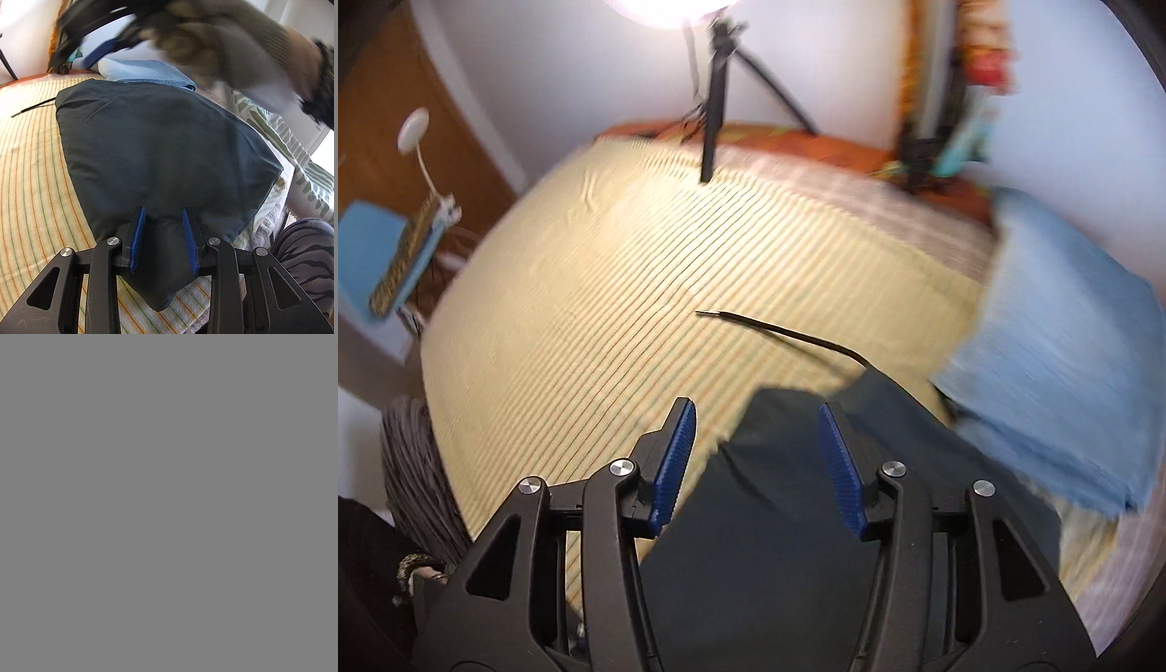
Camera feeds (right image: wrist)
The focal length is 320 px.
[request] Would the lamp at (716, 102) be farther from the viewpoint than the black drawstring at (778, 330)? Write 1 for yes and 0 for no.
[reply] 1
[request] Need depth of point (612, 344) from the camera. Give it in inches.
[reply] 10.3 inches
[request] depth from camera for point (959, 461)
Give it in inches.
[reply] 5.8 inches
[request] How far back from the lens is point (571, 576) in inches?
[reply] 5.9 inches
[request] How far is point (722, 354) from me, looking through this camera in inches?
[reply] 9.9 inches
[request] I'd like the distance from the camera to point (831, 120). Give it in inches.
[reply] 13.2 inches
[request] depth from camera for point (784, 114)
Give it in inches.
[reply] 14.9 inches
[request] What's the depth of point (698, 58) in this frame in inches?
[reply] 13.7 inches
